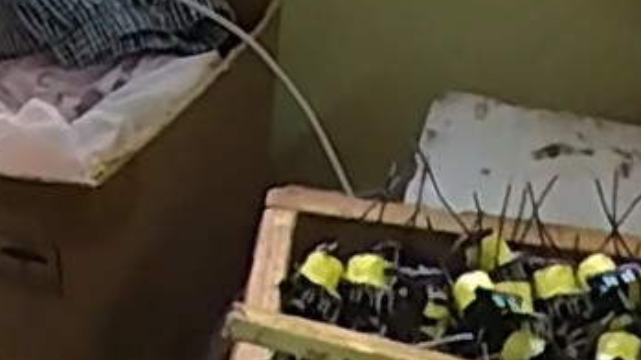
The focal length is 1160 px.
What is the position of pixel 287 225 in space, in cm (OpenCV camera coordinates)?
(-1.5, 2.0, 52.3)

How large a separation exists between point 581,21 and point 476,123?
0.463ft

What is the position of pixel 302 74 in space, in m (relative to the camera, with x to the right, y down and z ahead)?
(-0.013, -0.073, 0.797)

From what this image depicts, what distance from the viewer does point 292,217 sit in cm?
52.6

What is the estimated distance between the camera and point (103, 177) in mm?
574

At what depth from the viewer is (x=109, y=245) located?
59.3cm

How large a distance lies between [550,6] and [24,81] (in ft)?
1.083

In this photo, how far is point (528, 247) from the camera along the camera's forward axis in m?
0.510

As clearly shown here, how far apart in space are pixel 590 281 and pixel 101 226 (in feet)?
0.807

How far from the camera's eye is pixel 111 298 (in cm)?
61.0

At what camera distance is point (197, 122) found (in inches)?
24.70

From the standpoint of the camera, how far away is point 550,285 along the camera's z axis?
484 millimetres

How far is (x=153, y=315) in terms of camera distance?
2.062 feet

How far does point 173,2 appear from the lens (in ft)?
2.294

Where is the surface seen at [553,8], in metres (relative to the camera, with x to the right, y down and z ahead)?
(0.146, -0.108, 0.733)
